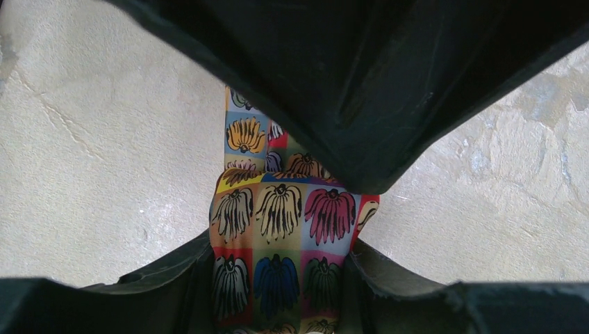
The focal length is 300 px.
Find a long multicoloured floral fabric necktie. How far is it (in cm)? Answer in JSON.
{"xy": [287, 218], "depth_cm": 10.0}
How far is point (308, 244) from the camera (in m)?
0.10
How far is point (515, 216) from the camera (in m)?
0.16
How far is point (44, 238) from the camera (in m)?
0.16
